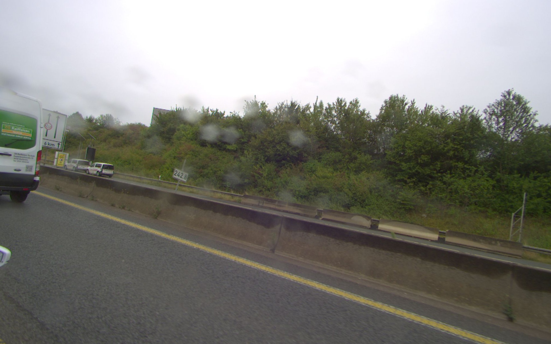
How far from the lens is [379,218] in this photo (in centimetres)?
2534

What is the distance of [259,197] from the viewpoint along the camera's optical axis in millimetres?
27309

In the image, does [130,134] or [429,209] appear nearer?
[429,209]

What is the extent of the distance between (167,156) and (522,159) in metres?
44.4

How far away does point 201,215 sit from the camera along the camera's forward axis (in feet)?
24.6

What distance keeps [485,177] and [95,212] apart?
29186 millimetres

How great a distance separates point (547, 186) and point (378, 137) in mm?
15588

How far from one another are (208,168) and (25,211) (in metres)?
31.8

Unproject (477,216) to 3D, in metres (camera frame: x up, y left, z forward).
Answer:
(-3.02, -17.29, 24.34)

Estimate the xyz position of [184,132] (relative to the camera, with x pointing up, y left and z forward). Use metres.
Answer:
(7.88, 16.11, 49.31)

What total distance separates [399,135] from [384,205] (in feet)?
28.0

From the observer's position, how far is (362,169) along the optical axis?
105ft

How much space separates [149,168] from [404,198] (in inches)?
1397

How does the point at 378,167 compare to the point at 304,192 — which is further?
the point at 378,167

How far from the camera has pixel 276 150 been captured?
36897 mm

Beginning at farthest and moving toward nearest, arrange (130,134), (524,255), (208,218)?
1. (130,134)
2. (524,255)
3. (208,218)

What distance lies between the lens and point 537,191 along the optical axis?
23.3 metres

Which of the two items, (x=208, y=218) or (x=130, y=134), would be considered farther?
(x=130, y=134)

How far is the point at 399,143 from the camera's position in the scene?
1201 inches

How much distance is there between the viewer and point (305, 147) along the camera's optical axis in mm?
39993

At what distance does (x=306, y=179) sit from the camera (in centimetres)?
3264

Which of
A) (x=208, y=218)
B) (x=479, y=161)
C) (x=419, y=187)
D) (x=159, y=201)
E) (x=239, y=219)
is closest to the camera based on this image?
(x=239, y=219)

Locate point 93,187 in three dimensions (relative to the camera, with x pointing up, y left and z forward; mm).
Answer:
(-271, 6682, 10319)
